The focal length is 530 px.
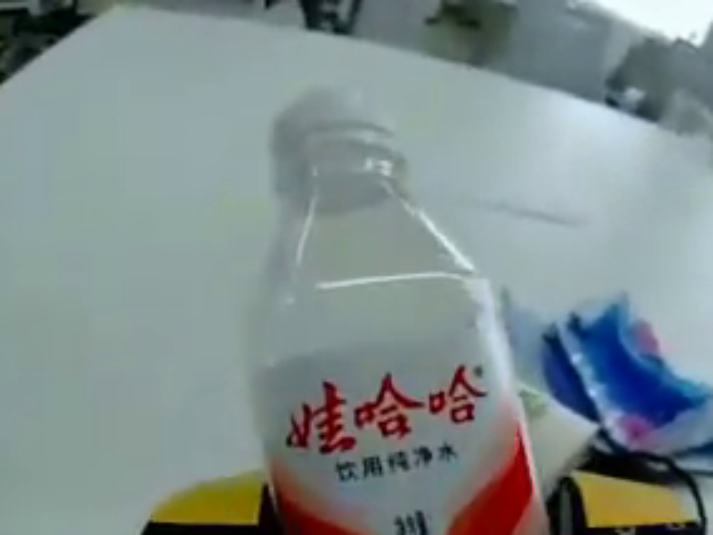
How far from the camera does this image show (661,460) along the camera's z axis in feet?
0.956

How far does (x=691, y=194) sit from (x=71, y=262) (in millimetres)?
941

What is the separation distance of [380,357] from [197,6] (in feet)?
8.670

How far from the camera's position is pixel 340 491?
8.4 cm

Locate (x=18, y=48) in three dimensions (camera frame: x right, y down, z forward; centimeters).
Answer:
(-197.4, -121.9, 243.3)

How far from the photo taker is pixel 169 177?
1.515 feet

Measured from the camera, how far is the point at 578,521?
0.079 meters

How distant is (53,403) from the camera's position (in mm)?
261

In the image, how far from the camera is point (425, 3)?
2.891m

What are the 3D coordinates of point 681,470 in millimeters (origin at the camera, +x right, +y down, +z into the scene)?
(212, 138, 288)

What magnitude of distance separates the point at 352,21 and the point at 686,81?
1.880m

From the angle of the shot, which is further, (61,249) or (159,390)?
(61,249)

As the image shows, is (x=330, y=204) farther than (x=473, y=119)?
No

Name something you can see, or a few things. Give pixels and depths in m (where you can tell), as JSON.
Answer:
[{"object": "white table", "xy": [28, 287], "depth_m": 0.319}, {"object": "clear water bottle", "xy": [395, 463]}, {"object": "black cable", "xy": [656, 468]}, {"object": "paper cup", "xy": [563, 418], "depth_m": 0.252}]

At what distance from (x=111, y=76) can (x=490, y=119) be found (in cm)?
56.9

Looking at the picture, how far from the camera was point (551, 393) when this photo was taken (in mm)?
348

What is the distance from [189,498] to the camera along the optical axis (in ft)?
0.309
